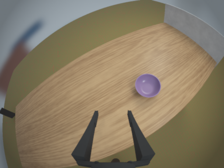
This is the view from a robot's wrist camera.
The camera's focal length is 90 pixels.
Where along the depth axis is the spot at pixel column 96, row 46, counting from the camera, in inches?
65.8 in
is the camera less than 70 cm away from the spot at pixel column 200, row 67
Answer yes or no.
Yes
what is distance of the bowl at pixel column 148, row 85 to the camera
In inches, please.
14.0 in
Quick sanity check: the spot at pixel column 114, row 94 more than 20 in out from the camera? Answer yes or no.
No
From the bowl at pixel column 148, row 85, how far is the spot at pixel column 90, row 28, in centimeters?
256.5 cm
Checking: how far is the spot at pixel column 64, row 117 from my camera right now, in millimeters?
365 mm
